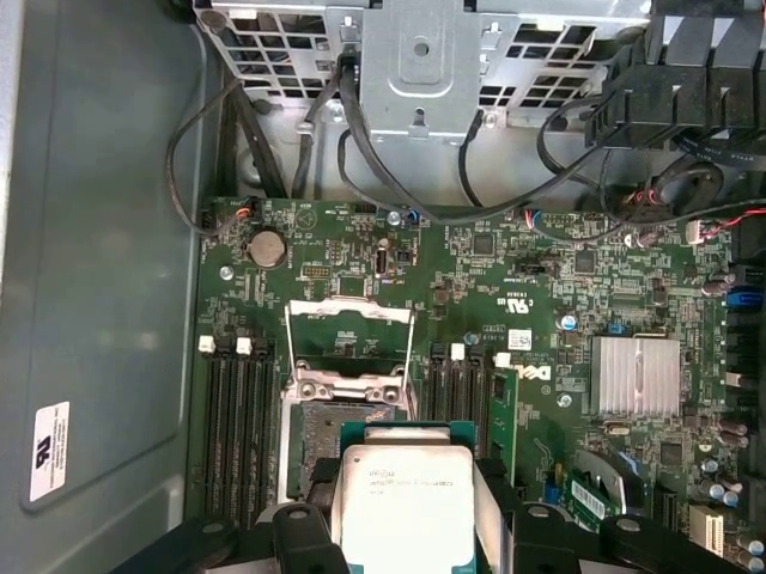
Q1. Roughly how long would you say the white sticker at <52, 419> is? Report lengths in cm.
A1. It's about 3.0 centimeters long.

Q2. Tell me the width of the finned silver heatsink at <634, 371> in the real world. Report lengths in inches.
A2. Maybe 1.8 inches.

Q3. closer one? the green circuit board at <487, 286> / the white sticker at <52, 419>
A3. The white sticker is closer to the camera.

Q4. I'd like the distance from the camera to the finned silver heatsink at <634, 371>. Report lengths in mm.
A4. It's about 256 millimeters away.

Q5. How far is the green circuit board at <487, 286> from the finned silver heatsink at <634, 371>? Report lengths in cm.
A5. I get 9.1 centimeters.

